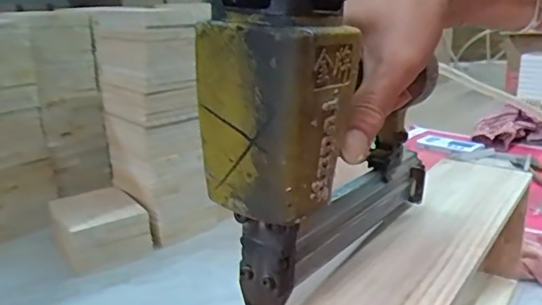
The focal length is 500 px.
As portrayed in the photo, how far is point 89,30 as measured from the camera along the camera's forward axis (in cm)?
70.2

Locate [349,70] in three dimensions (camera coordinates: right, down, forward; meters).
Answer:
(0.035, -0.037, 0.223)

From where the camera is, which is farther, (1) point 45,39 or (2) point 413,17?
(1) point 45,39

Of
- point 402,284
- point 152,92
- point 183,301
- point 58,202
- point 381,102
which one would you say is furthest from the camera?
point 58,202

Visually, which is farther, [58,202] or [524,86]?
[524,86]

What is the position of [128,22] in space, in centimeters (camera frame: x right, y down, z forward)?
(-16.0, -14.7, 55.8)

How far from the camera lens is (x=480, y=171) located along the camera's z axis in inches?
18.99

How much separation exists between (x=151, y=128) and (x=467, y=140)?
2.271ft

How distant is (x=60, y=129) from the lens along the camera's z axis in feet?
2.256

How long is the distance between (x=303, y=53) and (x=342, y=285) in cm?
16.4

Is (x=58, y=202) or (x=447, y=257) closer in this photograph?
(x=447, y=257)

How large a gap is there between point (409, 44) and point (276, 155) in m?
0.102

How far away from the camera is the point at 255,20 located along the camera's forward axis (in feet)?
0.645

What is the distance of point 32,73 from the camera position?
2.112 ft

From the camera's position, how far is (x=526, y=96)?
1.329m

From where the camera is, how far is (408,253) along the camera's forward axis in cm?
33.6

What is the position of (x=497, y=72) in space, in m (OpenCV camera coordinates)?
(0.680, -0.241, 1.489)

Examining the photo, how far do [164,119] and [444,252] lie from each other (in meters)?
0.362

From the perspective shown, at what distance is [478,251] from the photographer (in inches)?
13.26

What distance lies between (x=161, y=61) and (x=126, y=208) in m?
0.179

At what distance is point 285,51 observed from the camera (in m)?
0.190

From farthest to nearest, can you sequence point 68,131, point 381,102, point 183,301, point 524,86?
1. point 524,86
2. point 68,131
3. point 183,301
4. point 381,102

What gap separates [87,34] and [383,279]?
56.6cm
